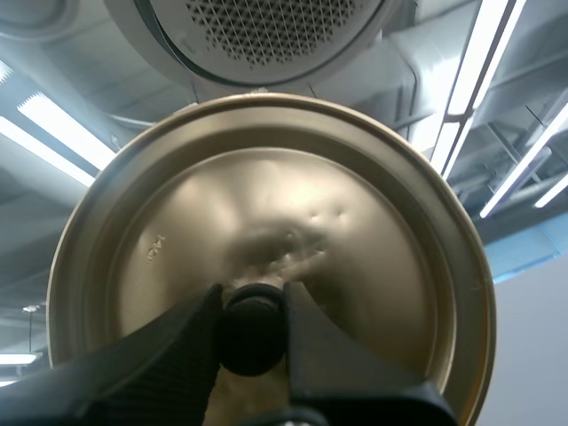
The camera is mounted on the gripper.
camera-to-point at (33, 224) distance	2074 mm.
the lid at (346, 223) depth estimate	150 mm.
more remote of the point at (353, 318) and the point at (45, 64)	The point at (45, 64).
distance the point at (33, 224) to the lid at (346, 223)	2494 mm.
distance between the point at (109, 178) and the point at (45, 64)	1577 mm.
